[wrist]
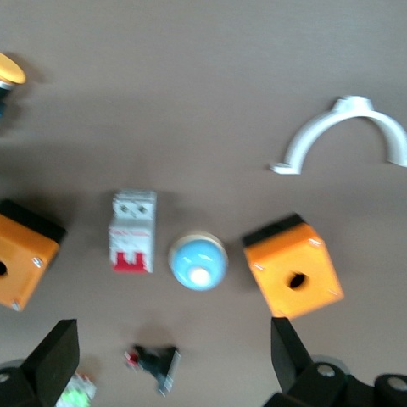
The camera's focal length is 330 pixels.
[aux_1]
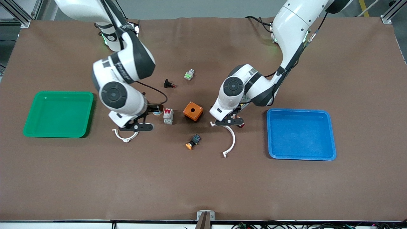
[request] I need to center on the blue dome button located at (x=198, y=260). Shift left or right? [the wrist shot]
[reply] right
